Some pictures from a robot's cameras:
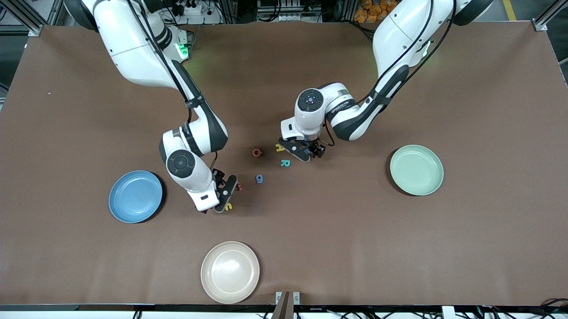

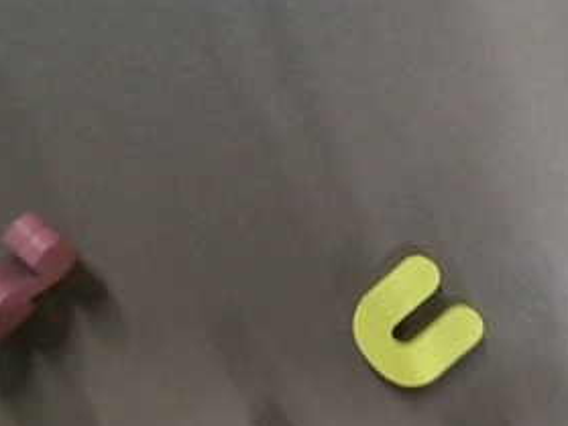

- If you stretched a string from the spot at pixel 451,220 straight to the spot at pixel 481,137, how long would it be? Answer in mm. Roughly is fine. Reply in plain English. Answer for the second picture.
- The spot at pixel 481,137 lies at a distance from the spot at pixel 451,220 of about 19 millimetres.
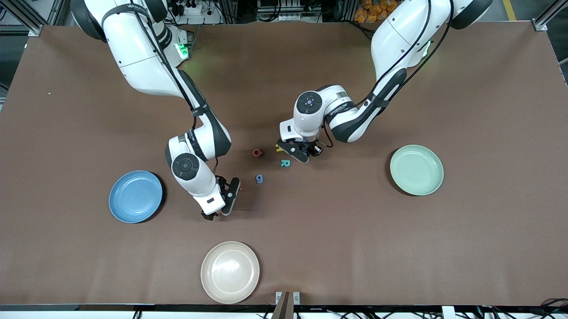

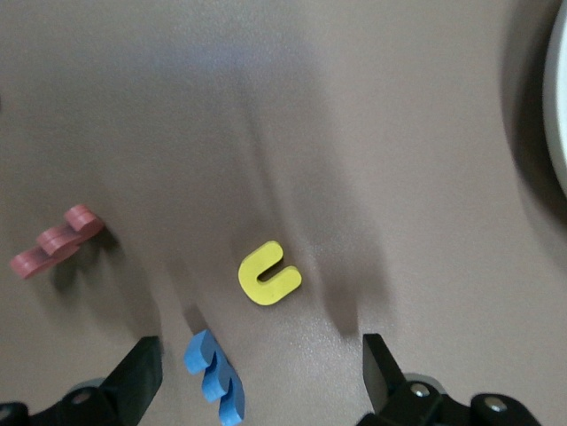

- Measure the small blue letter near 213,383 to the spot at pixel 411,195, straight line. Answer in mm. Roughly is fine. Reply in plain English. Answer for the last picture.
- From the small blue letter near 213,383 to the spot at pixel 411,195 it is 118 millimetres.
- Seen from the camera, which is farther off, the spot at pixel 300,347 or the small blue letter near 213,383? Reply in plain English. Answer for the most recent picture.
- Between the spot at pixel 300,347 and the small blue letter near 213,383, the one lying at greater depth is the spot at pixel 300,347.
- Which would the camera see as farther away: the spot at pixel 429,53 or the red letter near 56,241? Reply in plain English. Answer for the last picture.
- Checking the spot at pixel 429,53 against the red letter near 56,241, the farther from the camera turns out to be the spot at pixel 429,53.
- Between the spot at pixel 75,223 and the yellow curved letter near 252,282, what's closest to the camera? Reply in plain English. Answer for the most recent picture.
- Of the spot at pixel 75,223 and the yellow curved letter near 252,282, nearest the camera position is the spot at pixel 75,223.
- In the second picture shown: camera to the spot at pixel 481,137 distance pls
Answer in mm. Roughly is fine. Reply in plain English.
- The spot at pixel 481,137 sits 168 millimetres from the camera.
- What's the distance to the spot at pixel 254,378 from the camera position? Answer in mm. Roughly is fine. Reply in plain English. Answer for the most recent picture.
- The distance from the camera to the spot at pixel 254,378 comes out to 161 millimetres.
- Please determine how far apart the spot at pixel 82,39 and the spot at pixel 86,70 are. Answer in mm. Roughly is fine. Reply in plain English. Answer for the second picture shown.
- The straight-line distance between the spot at pixel 82,39 and the spot at pixel 86,70 is 6 millimetres.
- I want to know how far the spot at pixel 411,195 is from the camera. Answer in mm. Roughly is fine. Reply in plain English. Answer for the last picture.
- The spot at pixel 411,195 has a depth from the camera of 158 millimetres.
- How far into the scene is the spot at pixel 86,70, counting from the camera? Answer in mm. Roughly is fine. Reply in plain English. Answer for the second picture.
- The depth of the spot at pixel 86,70 is 178 millimetres.
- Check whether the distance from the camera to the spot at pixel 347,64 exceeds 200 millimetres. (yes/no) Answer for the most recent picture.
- no
